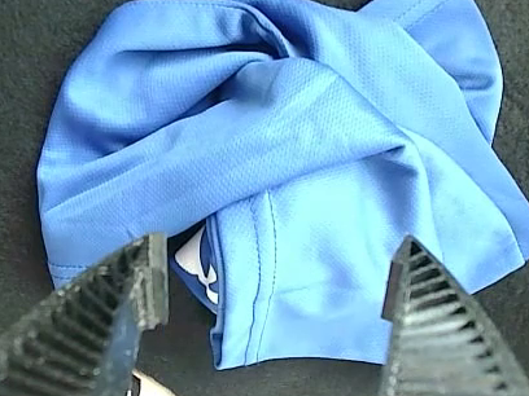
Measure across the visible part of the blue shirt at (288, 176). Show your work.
True size ≈ 21.5 cm
Opposite edges: (39, 215), (491, 146)
Apparent size = √((491 − 39)² + (215 − 146)²) = 457 px
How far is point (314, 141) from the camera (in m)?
0.230
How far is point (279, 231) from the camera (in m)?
0.247
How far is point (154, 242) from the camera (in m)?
0.132
